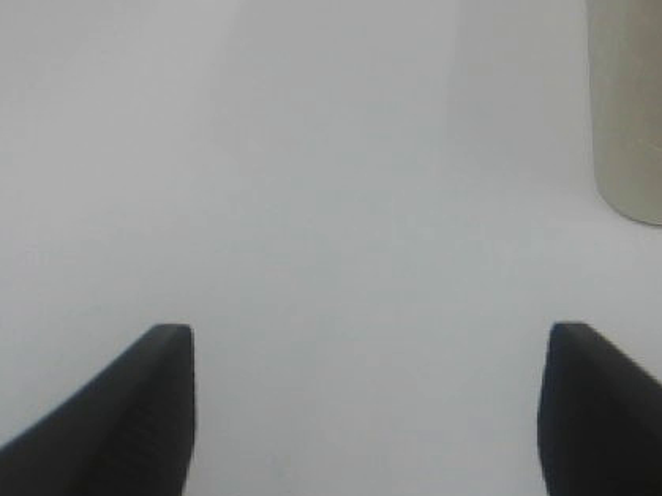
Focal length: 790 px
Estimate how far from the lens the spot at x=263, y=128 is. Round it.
48 cm
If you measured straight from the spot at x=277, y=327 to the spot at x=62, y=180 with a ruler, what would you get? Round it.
16 cm
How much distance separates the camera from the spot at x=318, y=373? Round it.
39 cm
